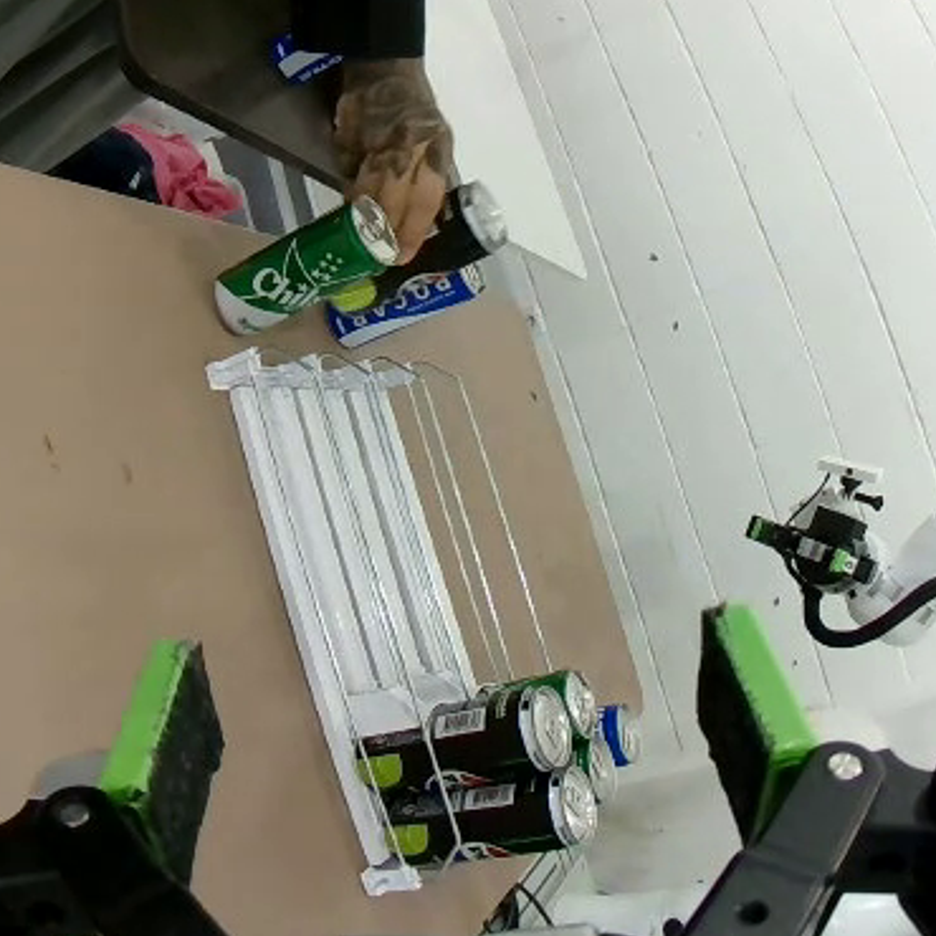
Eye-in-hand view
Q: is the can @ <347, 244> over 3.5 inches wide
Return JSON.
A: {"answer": false}
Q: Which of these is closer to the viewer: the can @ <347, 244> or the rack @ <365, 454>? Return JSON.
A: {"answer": "can"}
